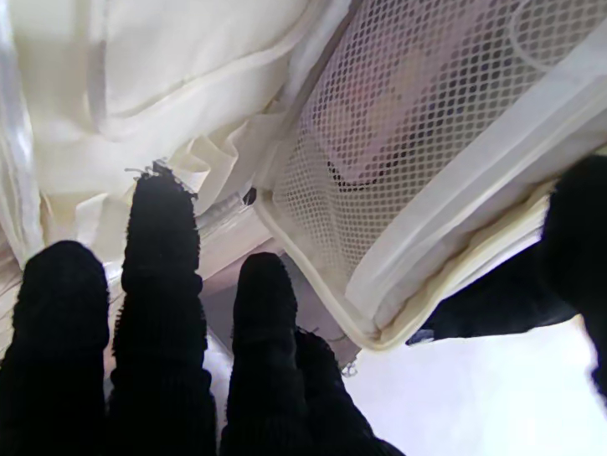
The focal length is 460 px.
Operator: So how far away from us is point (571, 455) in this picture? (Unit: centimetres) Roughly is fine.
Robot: 75 centimeters.
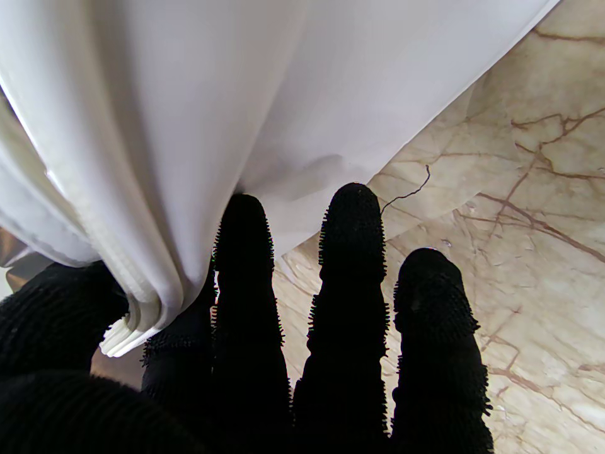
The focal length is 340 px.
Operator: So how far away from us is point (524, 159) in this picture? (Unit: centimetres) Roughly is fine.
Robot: 13 centimeters.
